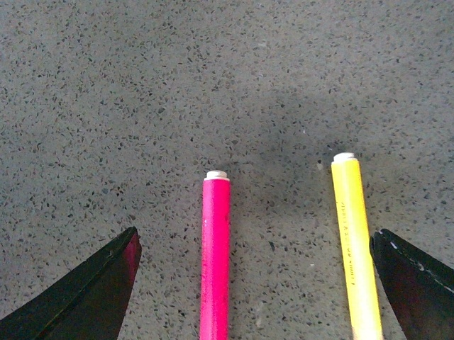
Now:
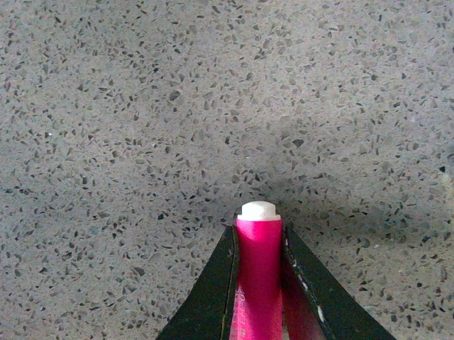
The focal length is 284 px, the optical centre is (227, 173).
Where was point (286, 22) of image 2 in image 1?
[232, 70]
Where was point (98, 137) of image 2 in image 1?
[111, 133]
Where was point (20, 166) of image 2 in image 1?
[59, 149]
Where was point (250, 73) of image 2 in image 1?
[209, 99]
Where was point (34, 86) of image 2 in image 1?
[72, 99]
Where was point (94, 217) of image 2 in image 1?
[105, 183]
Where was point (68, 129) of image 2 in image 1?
[92, 127]
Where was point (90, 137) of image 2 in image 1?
[106, 133]
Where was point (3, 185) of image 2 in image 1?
[47, 160]
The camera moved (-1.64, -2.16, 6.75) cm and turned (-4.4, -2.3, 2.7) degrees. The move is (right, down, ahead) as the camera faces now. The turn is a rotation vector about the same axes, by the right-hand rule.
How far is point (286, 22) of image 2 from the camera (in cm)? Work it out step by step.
Match in image 1: (232, 70)
Lens distortion: small
Without the rotation = (232, 70) rotated by (4.4, 2.3, -2.7) degrees = (238, 44)
Shift in x = 238 - 286 = -48 px
Pixels from centre = 238 - 227 = 11 px
Depth = (focal length * move right - pixels from centre * move ahead) / shift = (284 * (-1.64) - 11 * 6.75) / (-48) = (-465.76 - 74.25) / (-48) = -540.01 / (-48) = 11.3 cm
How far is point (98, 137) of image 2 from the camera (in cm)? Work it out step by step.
Match in image 1: (111, 133)
Lens distortion: small
Without the rotation = (111, 133) rotated by (4.4, 2.3, -2.7) degrees = (120, 117)
Shift in x = 120 - 98 = 22 px
Pixels from centre = 120 - 227 = -107 px
Depth = (focal length * move right - pixels from centre * move ahead) / shift = (284 * (-1.64) - (-107) * 6.75) / 22 = (-465.76 - (-722.25)) / 22 = 256.49 / 22 = 11.7 cm
